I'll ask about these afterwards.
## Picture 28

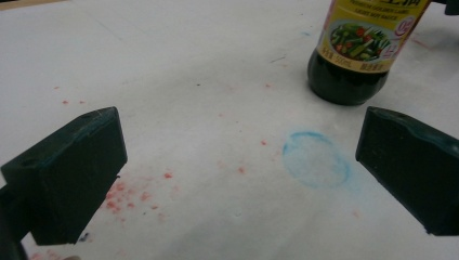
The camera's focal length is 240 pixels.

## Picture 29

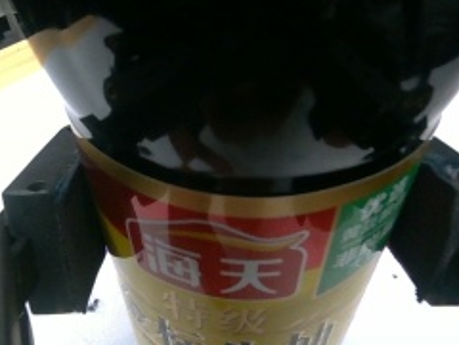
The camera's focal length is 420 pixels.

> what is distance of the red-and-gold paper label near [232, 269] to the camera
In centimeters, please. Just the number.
7.4
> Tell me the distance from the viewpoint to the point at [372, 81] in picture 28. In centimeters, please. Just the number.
25.7
